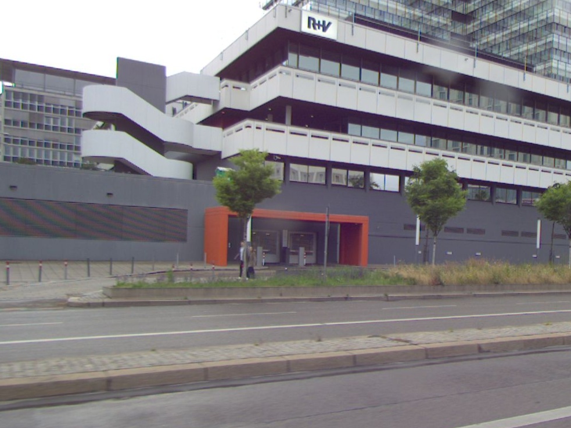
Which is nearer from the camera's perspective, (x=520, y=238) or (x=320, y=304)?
(x=320, y=304)

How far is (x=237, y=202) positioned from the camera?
2238 cm

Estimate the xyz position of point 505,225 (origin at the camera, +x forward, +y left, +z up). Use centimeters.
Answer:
(5358, -2145, -98)

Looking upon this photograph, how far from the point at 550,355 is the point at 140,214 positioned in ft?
112

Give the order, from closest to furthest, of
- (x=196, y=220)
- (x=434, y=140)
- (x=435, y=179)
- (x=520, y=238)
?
1. (x=435, y=179)
2. (x=196, y=220)
3. (x=434, y=140)
4. (x=520, y=238)

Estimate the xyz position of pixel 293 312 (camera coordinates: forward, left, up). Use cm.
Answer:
(1512, -24, -250)

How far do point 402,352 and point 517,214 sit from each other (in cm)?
5091

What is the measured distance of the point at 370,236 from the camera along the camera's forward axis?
154ft

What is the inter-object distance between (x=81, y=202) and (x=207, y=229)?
775 cm

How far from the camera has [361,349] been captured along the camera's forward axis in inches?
310

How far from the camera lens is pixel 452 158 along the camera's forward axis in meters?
48.9

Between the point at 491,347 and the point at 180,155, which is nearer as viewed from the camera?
the point at 491,347

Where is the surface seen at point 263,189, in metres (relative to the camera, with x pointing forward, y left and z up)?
(22.88, 0.79, 0.92)

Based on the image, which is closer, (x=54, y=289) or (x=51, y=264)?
(x=54, y=289)

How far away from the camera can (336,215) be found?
40993 millimetres

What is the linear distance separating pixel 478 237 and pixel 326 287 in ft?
115

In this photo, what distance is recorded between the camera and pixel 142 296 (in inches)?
709

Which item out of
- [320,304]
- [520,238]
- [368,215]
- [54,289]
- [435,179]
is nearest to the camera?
[320,304]

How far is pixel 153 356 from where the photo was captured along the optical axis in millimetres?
7318

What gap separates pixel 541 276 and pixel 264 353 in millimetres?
22961

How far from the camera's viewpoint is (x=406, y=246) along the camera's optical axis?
48612mm

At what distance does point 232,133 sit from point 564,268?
25135mm

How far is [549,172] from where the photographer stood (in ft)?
178
